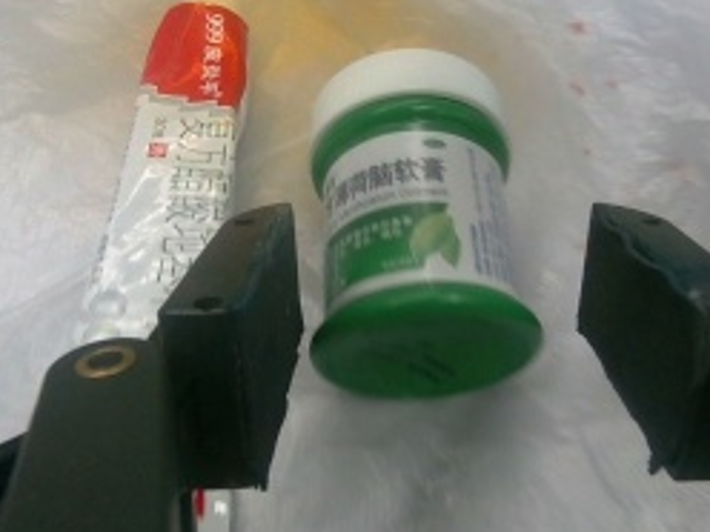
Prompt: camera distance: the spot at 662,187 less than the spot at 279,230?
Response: no

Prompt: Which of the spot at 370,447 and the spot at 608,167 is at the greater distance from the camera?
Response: The spot at 608,167, I'd say.

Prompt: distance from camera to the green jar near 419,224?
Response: About 98 mm.

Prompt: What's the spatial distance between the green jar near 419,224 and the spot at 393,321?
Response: Approximately 16 mm.

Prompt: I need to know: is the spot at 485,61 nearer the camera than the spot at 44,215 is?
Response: no

